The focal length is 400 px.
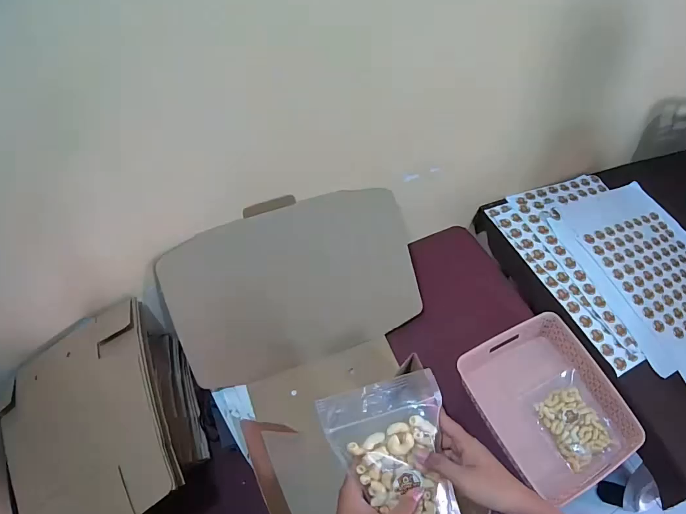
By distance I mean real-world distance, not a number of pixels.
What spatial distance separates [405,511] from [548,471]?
0.362 m

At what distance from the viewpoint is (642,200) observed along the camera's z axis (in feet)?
2.973

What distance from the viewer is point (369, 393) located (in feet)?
1.353

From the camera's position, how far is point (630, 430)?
0.516 metres

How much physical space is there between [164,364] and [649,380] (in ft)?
3.285

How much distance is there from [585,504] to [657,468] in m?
0.801

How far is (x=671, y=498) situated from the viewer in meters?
0.444

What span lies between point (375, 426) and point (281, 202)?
0.469 metres

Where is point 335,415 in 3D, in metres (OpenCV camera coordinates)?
(-0.013, 0.163, 0.397)

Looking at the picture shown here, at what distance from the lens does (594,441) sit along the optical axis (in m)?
0.546

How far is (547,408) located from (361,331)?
383mm

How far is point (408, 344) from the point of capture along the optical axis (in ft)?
2.546

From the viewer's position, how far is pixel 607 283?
746 mm

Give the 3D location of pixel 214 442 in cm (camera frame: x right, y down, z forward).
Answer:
(-28.2, 35.4, 72.1)

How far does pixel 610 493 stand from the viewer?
104.3cm

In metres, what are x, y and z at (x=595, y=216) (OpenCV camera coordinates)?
(0.640, -0.119, 0.880)

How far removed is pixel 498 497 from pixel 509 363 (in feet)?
1.505

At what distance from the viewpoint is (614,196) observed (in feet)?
3.041
